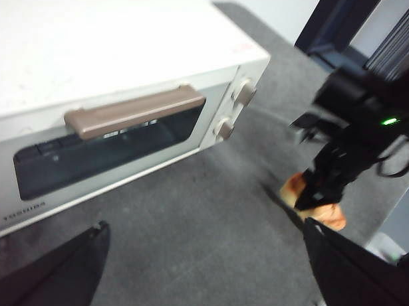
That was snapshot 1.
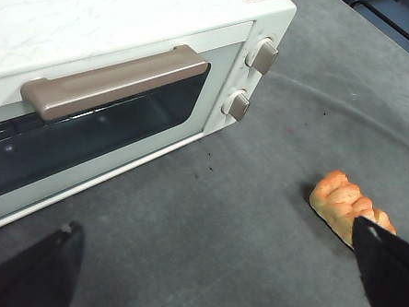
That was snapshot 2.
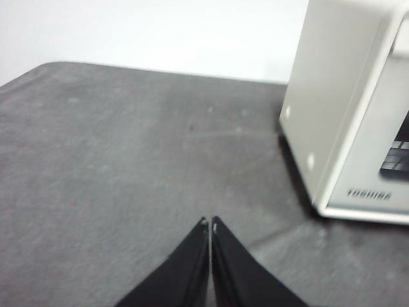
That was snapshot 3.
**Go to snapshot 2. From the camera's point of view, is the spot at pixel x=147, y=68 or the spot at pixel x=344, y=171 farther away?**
The spot at pixel x=344, y=171.

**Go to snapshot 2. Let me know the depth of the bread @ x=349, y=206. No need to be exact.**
Approximately 49 centimeters.

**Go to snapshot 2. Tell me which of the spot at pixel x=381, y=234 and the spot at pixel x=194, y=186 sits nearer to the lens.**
The spot at pixel x=381, y=234.

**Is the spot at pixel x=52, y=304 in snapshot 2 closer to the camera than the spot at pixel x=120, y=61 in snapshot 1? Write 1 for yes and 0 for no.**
1

